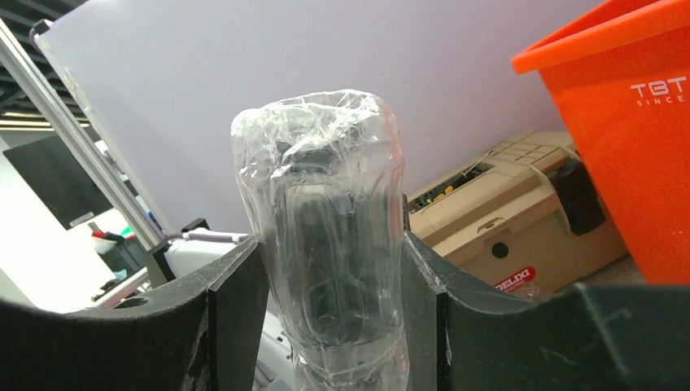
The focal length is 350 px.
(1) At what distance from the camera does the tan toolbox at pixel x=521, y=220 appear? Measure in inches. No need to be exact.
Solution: 20in or so.
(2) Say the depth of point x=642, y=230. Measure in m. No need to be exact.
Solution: I'd say 0.40m.
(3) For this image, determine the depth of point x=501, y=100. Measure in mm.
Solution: Its depth is about 710mm.
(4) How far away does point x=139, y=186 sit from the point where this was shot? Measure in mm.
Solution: 761mm, roughly.
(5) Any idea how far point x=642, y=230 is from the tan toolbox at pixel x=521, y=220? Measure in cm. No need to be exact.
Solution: I'd say 14cm.
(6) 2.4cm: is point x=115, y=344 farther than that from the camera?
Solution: yes
